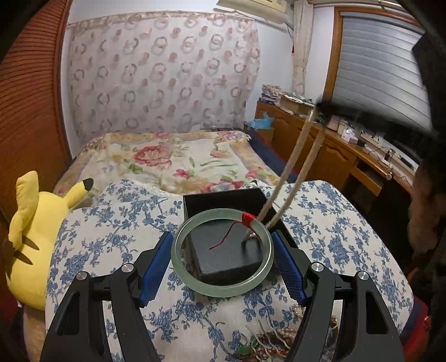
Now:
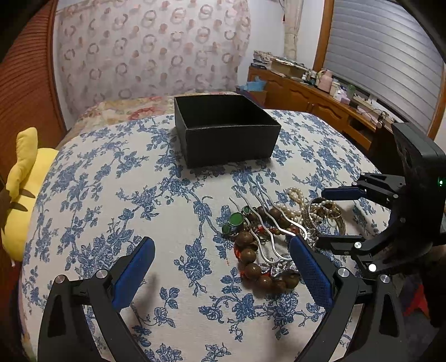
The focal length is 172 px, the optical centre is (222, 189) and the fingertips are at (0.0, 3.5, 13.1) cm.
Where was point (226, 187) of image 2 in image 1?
[237, 311]
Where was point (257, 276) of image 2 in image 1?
out of view
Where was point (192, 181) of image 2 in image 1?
[205, 305]
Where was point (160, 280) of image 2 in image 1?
out of view
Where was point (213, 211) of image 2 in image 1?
[225, 336]
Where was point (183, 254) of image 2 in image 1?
out of view
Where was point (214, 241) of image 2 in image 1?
[226, 360]
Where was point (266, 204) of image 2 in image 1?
[272, 325]
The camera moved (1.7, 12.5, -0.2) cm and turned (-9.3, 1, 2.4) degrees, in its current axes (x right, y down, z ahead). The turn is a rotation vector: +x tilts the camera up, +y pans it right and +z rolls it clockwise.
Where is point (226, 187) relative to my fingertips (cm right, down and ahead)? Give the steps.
In image 1: (237, 311)
Lens distortion: too large to triangulate
Depth by eye ≈ 20.1 cm
Right of the camera = (x − centre x) × depth ÷ focal length = (226 − 222) × 20.1 ÷ 172 = 0.5 cm
Down from the camera = (y − centre y) × depth ÷ focal length = (187 − 189) × 20.1 ÷ 172 = -0.2 cm
Offset = (right, down, depth) − fingertips = (0.5, -0.2, 20.1) − (0.0, 3.5, 13.1) = (0.5, -3.7, 7.0) cm
Between the fingers? no
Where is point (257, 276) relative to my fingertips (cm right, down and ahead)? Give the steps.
In image 1: out of view, so can't triangulate
Depth by eye ≈ 12.3 cm
Right of the camera ≈ 2.8 cm
Down from the camera ≈ 6.9 cm
Offset = (right, down, depth) − fingertips = (2.8, 6.9, 12.3) − (0.0, 3.5, 13.1) = (2.8, 3.4, -0.8) cm
Between the fingers? no
